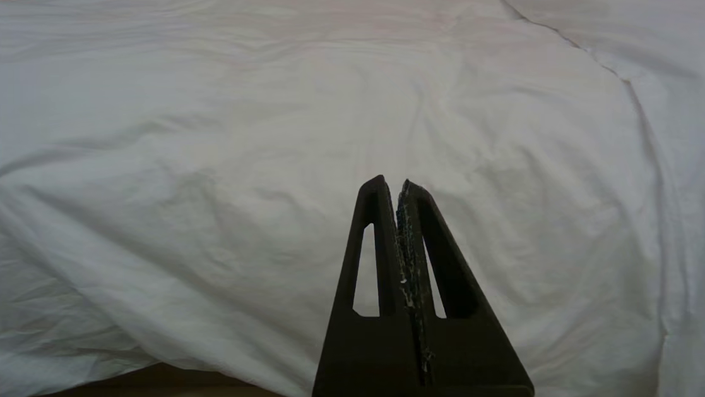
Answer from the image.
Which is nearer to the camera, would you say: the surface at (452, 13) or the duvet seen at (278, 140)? The duvet seen at (278, 140)
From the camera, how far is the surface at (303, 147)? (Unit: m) Approx. 0.451 m
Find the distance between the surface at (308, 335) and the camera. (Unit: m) Approx. 0.472 m
